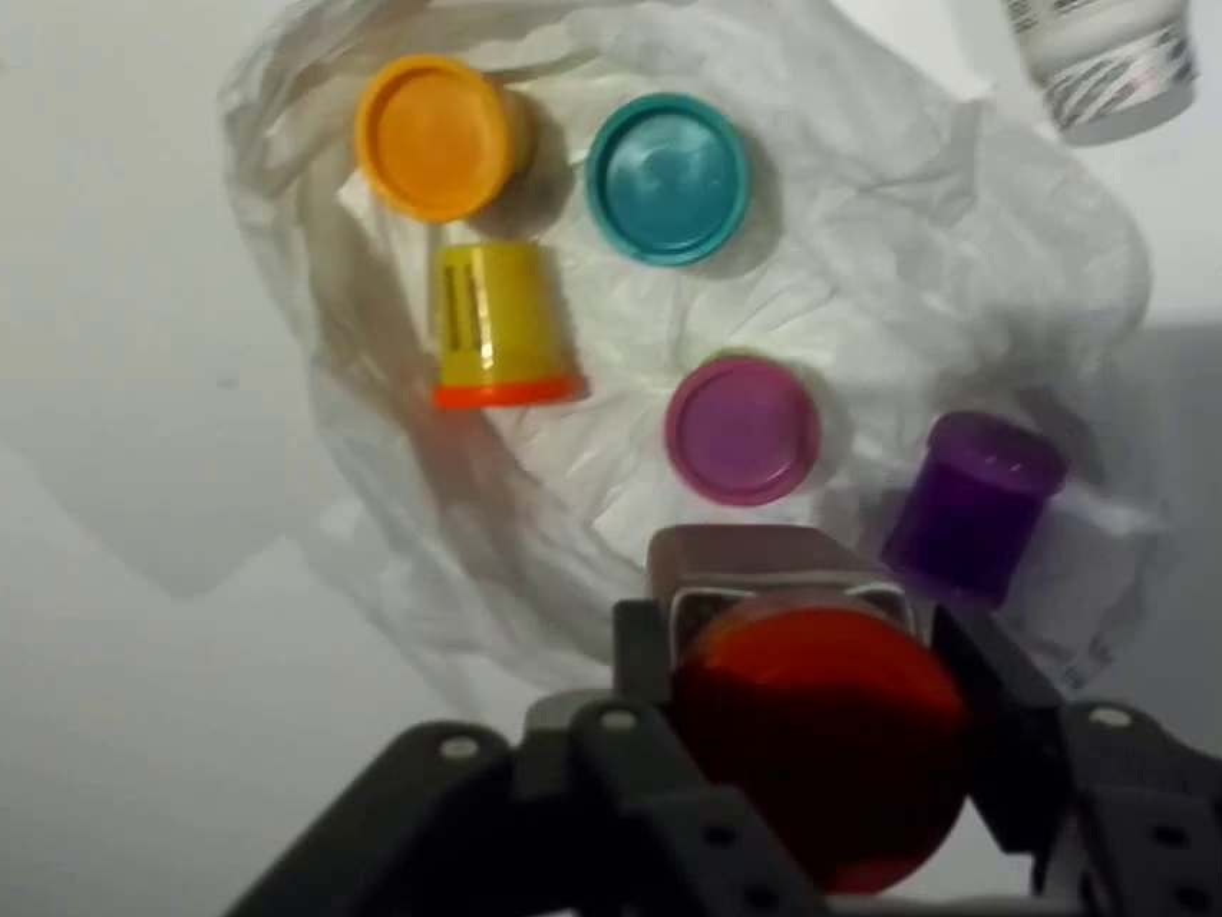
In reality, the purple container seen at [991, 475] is 0.04 m wide.
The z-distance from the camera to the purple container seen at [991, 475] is 0.34 m.
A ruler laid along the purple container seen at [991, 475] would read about 0.07 m.
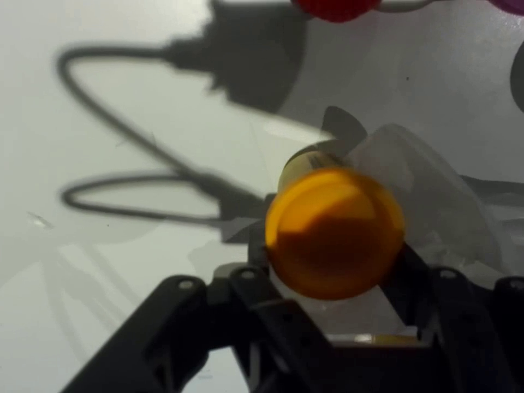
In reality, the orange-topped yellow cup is 0.05 m wide.
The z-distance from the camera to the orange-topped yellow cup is 0.15 m.
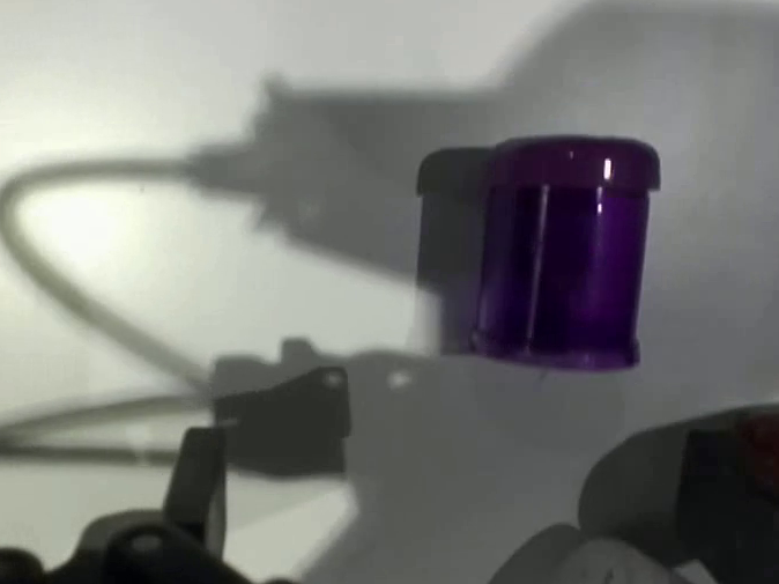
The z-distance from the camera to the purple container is 0.22 m.
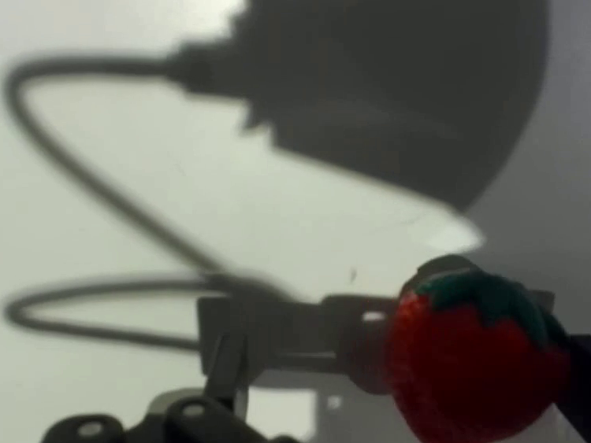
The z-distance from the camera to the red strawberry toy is 0.14 m.
